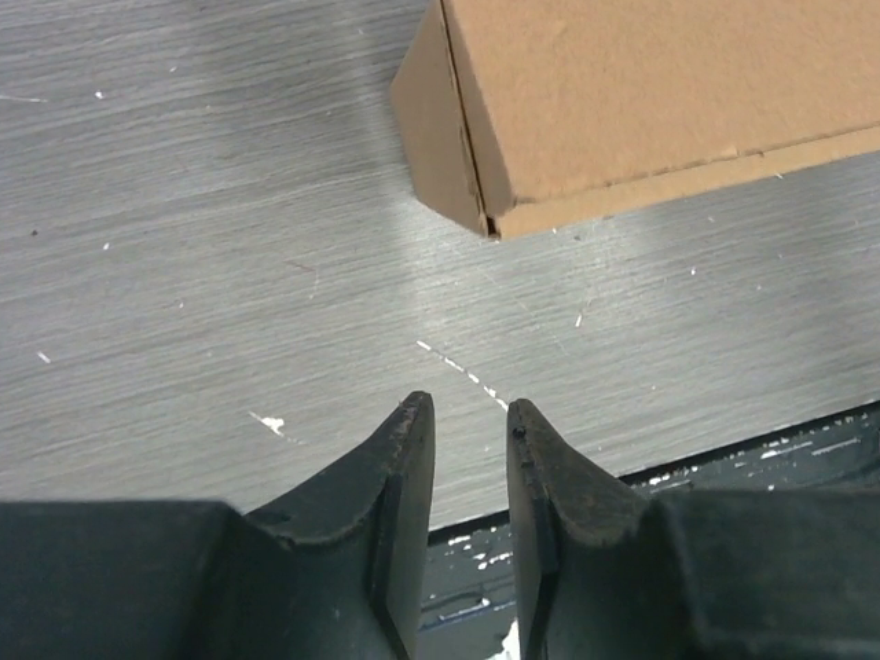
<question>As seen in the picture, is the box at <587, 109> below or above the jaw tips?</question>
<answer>In the picture, the box at <587, 109> is above the jaw tips.</answer>
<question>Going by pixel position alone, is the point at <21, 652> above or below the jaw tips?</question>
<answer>The point at <21, 652> appears below the jaw tips in the picture.</answer>
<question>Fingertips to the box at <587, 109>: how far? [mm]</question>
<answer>75 millimetres, roughly.</answer>
